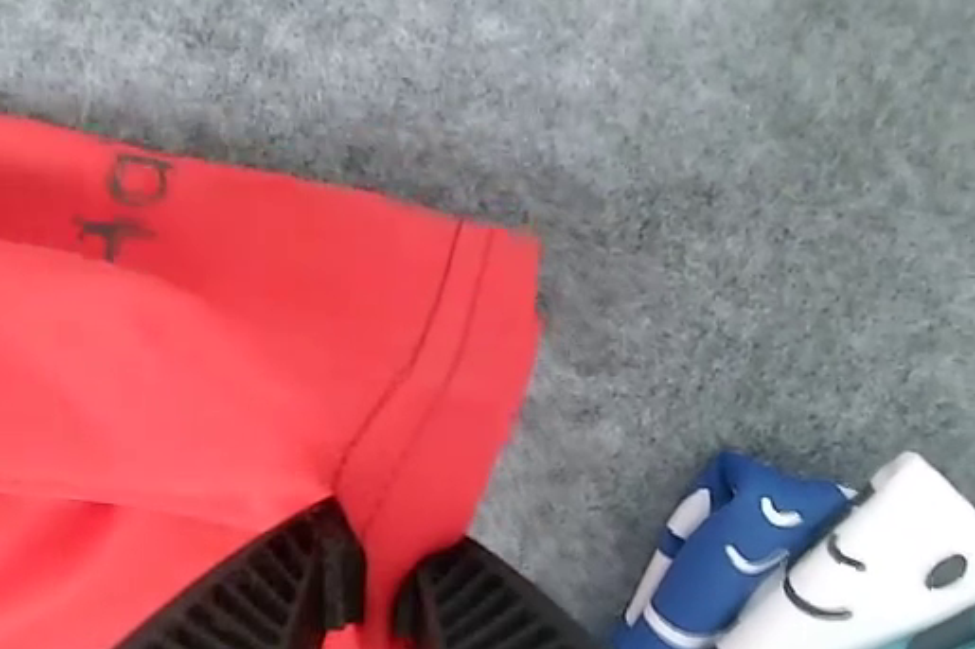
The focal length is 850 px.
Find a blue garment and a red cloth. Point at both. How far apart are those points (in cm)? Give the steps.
Blue garment: at (767, 513), depth ~ 20.5 cm
Red cloth: at (52, 432), depth ~ 16.9 cm
Gap in the image plane ~ 15.7 cm
Depth gap = 20.5 - 16.9 = 3.6 cm
Straight-line distance = sqrt(gap in the image plane**2 + depth gap**2) = sqrt(15.7**2 + 3.6**2) = 16.1 cm
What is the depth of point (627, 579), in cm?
23.2
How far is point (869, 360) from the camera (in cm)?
22.4
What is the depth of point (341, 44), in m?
0.194
